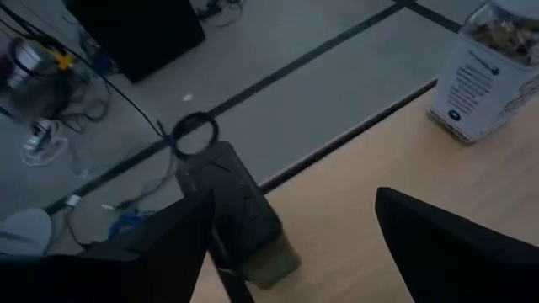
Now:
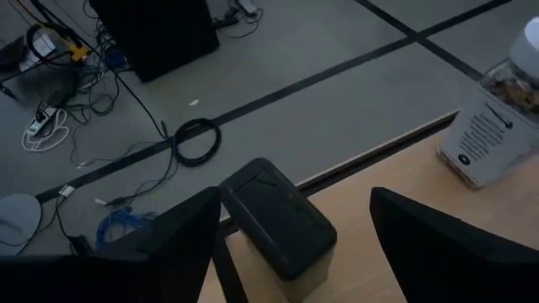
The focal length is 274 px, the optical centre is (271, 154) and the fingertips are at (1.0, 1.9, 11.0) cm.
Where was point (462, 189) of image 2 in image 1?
[456, 146]
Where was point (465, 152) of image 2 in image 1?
[454, 107]
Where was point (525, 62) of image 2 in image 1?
[506, 2]
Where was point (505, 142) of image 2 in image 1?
[493, 90]
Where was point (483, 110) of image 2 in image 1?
[468, 60]
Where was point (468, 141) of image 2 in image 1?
[457, 95]
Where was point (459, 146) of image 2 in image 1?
[448, 102]
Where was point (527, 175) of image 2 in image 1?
[524, 121]
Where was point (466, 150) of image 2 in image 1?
[455, 105]
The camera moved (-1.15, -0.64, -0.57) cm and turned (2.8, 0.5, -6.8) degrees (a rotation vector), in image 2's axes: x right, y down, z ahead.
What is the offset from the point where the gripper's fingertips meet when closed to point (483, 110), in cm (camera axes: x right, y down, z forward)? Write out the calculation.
Same point in image 1: (468, 60)
Lens distortion: small
Corrected for the turn = (468, 60) rotated by (-2.8, -0.5, 6.8) degrees = (471, 98)
Disparity in x = 471 - 483 = -12 px
Pixels from centre = 471 - 271 = 200 px
Depth = (focal length * move right - pixels from centre * move ahead) / disparity = (274 * (-1.15) - 200 * (-0.57)) / (-12) = (-315.1 - (-114)) / (-12) = -201.1 / (-12) = 16.8 cm
Right of the camera ~ 13.2 cm
Down from the camera ~ -2.7 cm
Offset = (right, down, depth) - fingertips = (13.2, -2.7, 16.8) - (1.0, 1.9, 11.0) = (12.2, -4.6, 5.8) cm
Is that point where the fingertips would close? no
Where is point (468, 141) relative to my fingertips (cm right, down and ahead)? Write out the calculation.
Same point in image 1: (457, 95)
Lens distortion: small
Corrected for the turn = (457, 95) rotated by (-2.8, -0.5, 6.8) degrees = (457, 131)
Disparity in x = 457 - 468 = -11 px
Pixels from centre = 457 - 271 = 186 px
Depth = (focal length * move right - pixels from centre * move ahead) / disparity = (274 * (-1.15) - 186 * (-0.57)) / (-11) = (-315.1 - (-106.02)) / (-11) = -209.08 / (-11) = 19.0 cm
Right of the camera ~ 13.9 cm
Down from the camera ~ -0.9 cm
Offset = (right, down, depth) - fingertips = (13.9, -0.9, 19.0) - (1.0, 1.9, 11.0) = (12.9, -2.8, 8.0) cm
Is that point where the fingertips would close? no
